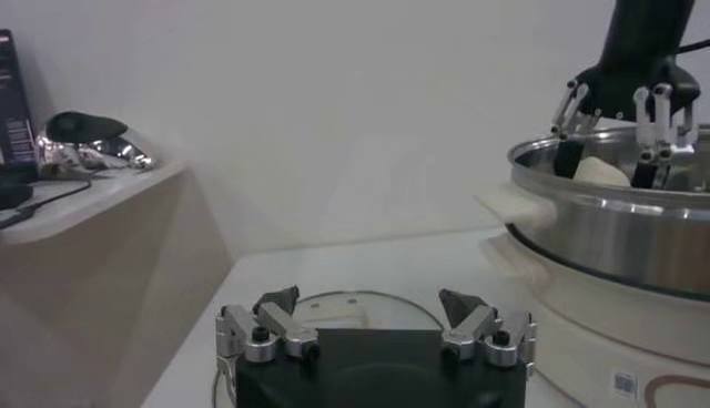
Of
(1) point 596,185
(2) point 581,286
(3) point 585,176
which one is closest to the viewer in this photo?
(1) point 596,185

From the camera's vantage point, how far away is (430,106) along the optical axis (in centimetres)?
64.9

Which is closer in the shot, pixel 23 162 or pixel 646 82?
pixel 646 82

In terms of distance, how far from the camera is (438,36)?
611 millimetres

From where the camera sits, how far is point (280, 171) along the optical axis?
0.689 m

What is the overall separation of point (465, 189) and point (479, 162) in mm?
57

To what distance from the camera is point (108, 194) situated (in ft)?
1.595

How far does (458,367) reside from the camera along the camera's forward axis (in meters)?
0.140

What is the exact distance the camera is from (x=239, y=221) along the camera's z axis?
28.45 inches

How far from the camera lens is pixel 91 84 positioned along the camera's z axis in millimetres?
636

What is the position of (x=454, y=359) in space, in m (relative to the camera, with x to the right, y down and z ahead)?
(0.039, 0.062, 0.145)

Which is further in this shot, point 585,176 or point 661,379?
point 585,176

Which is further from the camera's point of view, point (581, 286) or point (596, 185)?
point (581, 286)

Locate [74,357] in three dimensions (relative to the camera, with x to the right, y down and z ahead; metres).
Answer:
(-0.644, 0.348, 0.825)

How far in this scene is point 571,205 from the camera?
28.1 cm

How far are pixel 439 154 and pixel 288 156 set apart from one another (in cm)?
28.0

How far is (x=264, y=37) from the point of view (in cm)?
61.1

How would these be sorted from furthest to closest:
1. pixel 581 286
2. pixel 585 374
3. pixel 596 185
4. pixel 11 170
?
pixel 11 170
pixel 585 374
pixel 581 286
pixel 596 185

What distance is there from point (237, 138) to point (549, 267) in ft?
1.809

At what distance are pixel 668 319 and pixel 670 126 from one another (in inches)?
5.36

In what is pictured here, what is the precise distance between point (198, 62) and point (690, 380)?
0.732m

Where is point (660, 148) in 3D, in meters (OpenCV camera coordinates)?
(0.217, -0.041, 0.258)

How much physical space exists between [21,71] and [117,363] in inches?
24.83
